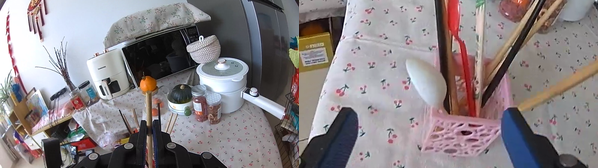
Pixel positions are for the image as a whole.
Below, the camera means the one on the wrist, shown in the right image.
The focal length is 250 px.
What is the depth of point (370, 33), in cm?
36.9
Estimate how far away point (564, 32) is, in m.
0.47
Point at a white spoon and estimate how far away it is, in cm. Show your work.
Location: (427, 81)
Opposite edges: (416, 89), (441, 73)
Size in pixels = sqrt((441 - 416)**2 + (89 - 73)**2) = 30 px
Actual size ~ 2.4 cm
Distance from the camera = focal length * actual size / size in pixels = 250 * 2.4 / 30 = 20.0 cm
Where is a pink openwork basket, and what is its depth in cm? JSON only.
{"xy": [463, 129], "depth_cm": 21.7}
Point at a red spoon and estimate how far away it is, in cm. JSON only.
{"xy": [454, 19], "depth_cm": 21.1}
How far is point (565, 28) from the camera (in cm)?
47.7
